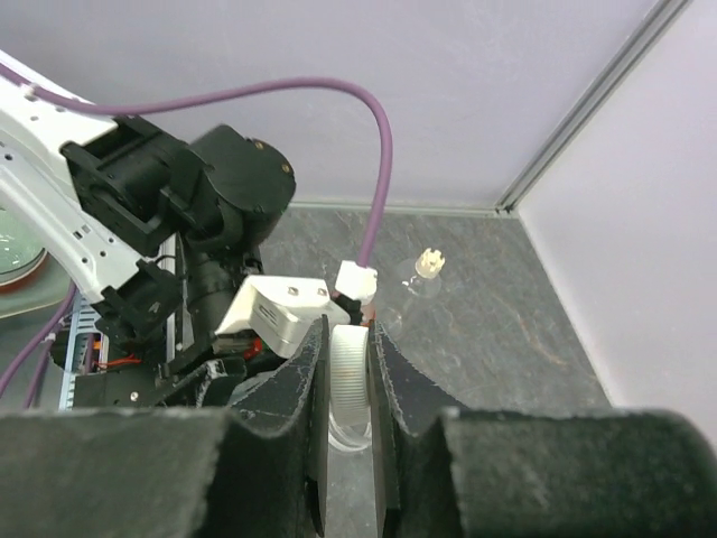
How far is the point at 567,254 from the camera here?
2.917 ft

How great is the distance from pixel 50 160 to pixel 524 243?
2.834ft

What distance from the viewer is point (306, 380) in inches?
3.69

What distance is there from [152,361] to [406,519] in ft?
1.925

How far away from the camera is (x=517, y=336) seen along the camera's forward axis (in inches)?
31.14

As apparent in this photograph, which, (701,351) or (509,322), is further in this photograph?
(509,322)

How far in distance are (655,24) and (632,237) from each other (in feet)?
1.119

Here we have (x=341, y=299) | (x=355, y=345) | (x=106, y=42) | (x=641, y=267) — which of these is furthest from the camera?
(x=641, y=267)

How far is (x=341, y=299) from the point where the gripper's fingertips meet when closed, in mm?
106

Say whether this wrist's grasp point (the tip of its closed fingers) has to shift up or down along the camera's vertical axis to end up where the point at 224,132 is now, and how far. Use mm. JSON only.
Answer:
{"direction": "up", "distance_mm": 106}

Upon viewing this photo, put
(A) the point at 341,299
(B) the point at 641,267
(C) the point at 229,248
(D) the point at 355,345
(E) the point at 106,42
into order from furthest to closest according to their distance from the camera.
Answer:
1. (B) the point at 641,267
2. (E) the point at 106,42
3. (C) the point at 229,248
4. (A) the point at 341,299
5. (D) the point at 355,345

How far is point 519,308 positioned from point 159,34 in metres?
0.735

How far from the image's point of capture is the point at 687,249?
0.672 metres

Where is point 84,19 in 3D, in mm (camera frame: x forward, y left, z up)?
(541, 340, 312)

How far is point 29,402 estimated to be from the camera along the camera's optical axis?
0.509 metres

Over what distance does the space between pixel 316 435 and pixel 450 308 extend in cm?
72.3

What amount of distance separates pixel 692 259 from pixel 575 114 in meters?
0.344

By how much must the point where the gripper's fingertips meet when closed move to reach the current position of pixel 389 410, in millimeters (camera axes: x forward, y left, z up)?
(-71, -8, -4)

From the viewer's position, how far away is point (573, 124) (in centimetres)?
84.7

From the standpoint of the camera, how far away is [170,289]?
501mm

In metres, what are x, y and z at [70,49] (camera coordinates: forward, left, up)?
(0.565, 0.374, 0.287)

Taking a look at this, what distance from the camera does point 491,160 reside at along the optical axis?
0.917 m

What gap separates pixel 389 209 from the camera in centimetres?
88.4

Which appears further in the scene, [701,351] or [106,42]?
[701,351]

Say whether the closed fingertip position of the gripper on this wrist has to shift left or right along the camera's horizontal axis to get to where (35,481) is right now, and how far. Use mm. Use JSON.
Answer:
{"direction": "left", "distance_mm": 21}

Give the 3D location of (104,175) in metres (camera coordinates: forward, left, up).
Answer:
(0.291, 0.169, 0.063)

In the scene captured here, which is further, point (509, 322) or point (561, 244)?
point (561, 244)
